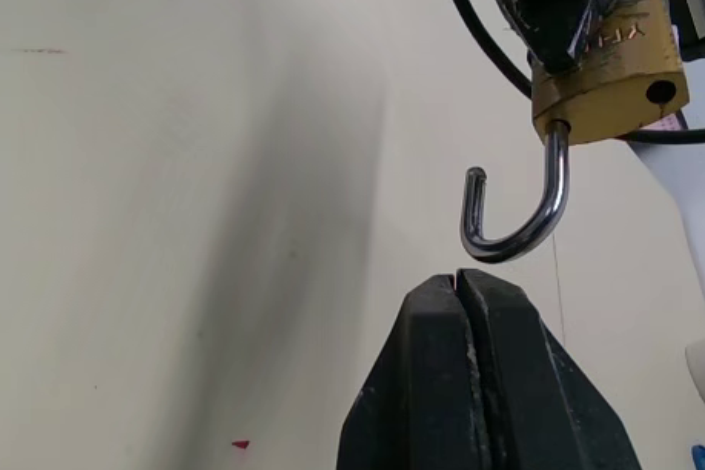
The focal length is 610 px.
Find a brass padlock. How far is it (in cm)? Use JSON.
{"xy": [627, 83], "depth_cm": 10.1}
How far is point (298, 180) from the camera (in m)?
0.28
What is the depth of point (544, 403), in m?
0.06
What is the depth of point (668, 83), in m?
0.10
